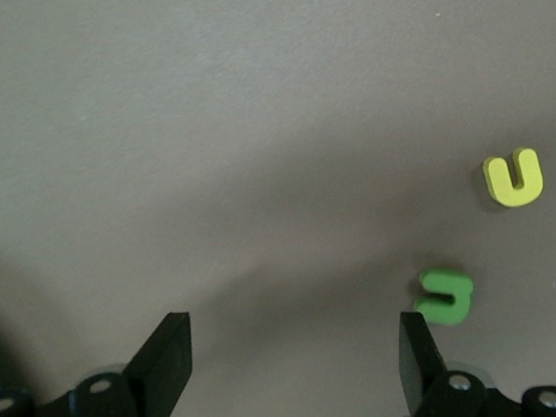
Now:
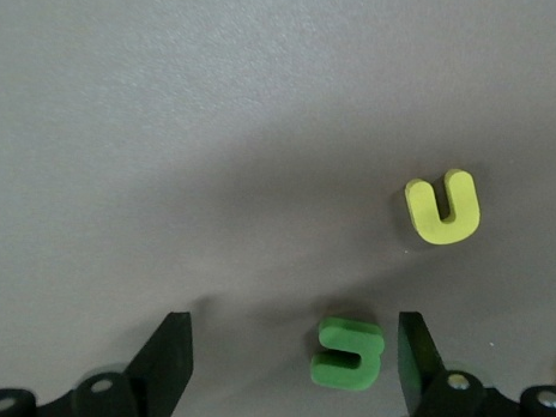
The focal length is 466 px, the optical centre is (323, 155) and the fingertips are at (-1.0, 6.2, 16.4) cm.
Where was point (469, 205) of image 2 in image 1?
[534, 175]
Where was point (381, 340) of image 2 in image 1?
[470, 283]
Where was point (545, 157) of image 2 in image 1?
out of view
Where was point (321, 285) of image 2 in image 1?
[416, 245]
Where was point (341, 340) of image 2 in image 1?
[440, 284]
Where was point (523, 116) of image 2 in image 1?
out of view
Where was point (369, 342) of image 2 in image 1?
[461, 284]
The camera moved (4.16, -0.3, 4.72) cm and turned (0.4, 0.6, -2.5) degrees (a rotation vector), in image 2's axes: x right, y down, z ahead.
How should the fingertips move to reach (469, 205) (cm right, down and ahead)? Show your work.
Same point in image 1: (534, 175)
Lens distortion: small
Without the rotation = (534, 175) rotated by (-0.4, -0.6, 2.5) degrees = (527, 187)
Disparity in x = 527 - 469 = 58 px
Pixels from centre = 527 - 323 = 204 px
Depth = (focal length × move right - pixels from centre × move ahead) / disparity = (466 × 4.16 - 204 × 4.72) / 58 = (1938.56 - 962.88) / 58 = 975.68 / 58 = 16.8 cm
Right of the camera = (x - centre x) × depth / focal length = (469 - 323) × 16.8 / 466 = 5.3 cm
Down from the camera = (y - centre y) × depth / focal length = (205 - 155) × 16.8 / 466 = 1.8 cm
From the fingertips = (right, down, depth) - fingertips = (5.3, 1.8, 16.8) - (-1.0, 6.2, 16.4) = (6.3, -4.4, 0.4) cm
Between the fingers? no
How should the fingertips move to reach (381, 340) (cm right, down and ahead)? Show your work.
Same point in image 1: (470, 283)
Lens distortion: small
Without the rotation = (470, 283) rotated by (-0.4, -0.6, 2.5) degrees = (459, 292)
Disparity in x = 459 - 381 = 78 px
Pixels from centre = 459 - 323 = 136 px
Depth = (focal length × move right - pixels from centre × move ahead) / disparity = (466 × 4.16 - 136 × 4.72) / 78 = (1938.56 - 641.92) / 78 = 1296.64 / 78 = 16.6 cm
Right of the camera = (x - centre x) × depth / focal length = (381 - 323) × 16.6 / 466 = 2.1 cm
Down from the camera = (y - centre y) × depth / focal length = (340 - 155) × 16.6 / 466 = 6.6 cm
From the fingertips = (right, down, depth) - fingertips = (2.1, 6.6, 16.6) - (-1.0, 6.2, 16.4) = (3.1, 0.4, 0.2) cm
Between the fingers? maybe
